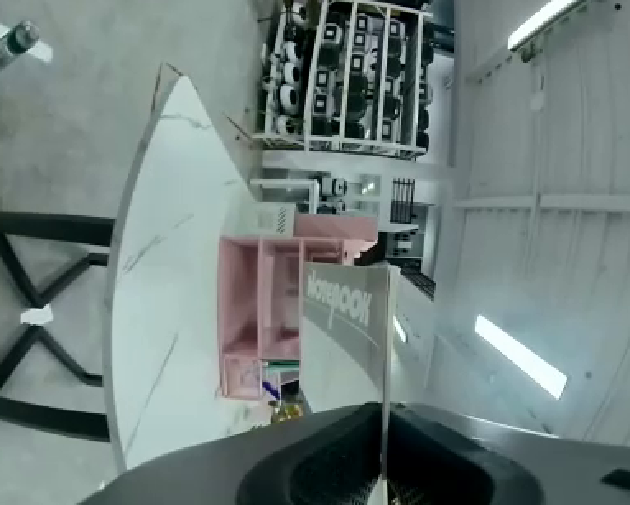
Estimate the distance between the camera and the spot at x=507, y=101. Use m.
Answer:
around 2.19 metres
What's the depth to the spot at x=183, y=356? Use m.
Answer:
around 0.34 metres
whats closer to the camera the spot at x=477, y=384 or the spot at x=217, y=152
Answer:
the spot at x=217, y=152
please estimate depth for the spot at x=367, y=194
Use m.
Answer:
around 4.88 metres
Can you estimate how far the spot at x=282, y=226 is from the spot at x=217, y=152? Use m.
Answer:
around 0.20 metres
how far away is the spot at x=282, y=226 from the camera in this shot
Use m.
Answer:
around 0.57 metres
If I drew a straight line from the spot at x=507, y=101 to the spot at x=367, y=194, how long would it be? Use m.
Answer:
around 3.02 metres
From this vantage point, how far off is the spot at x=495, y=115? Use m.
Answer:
around 2.43 metres
